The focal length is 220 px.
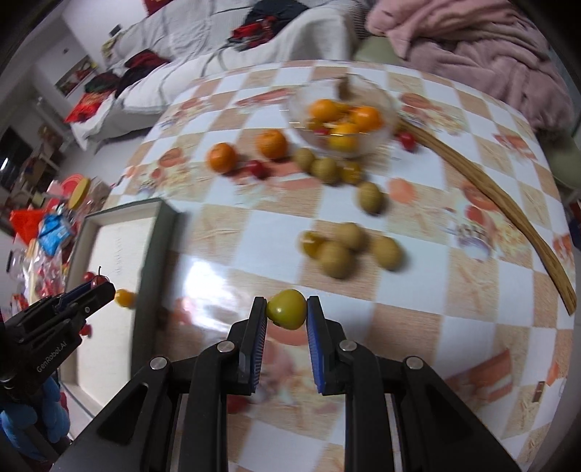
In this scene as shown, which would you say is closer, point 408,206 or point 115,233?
point 408,206

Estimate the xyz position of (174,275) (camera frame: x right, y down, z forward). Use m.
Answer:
(-0.119, 0.029, 0.218)

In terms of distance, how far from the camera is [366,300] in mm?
168

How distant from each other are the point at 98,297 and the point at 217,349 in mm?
150

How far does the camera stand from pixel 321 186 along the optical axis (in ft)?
0.714

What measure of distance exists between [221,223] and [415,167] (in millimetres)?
219

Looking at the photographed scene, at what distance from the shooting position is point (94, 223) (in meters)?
0.281

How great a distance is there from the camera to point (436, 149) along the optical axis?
198 mm

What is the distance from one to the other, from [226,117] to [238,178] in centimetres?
14.6

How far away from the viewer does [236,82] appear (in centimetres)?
34.8

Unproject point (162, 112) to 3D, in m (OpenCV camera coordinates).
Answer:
(-0.689, -0.758, 0.943)

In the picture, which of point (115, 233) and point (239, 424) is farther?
point (115, 233)

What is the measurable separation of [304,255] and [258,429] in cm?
16.3

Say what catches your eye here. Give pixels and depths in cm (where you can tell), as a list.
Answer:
- tray [165,232]: 22.7 cm
- yellow cherry tomato [287,309]: 11.1 cm
- glass bowl [387,105]
- curved wooden strip [514,211]

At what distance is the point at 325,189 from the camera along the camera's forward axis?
0.705 feet

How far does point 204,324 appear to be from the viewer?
19.1 cm

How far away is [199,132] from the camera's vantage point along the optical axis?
12.10 inches

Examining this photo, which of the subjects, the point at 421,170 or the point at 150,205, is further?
the point at 150,205
